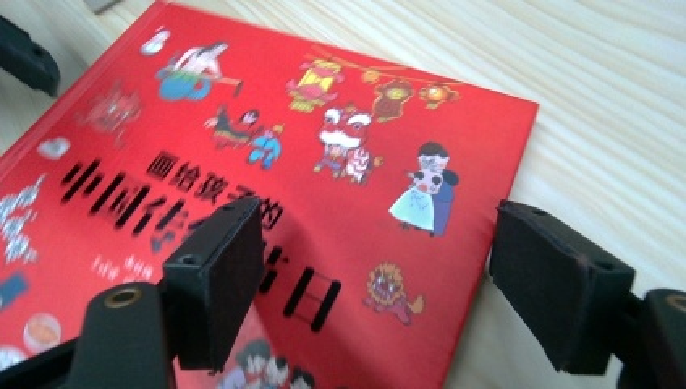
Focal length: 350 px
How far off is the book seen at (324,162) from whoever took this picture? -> 4.1 inches
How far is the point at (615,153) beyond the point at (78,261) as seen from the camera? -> 1.0 inches
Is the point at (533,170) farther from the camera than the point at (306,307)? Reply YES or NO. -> YES
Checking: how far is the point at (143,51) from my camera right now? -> 5.8 inches
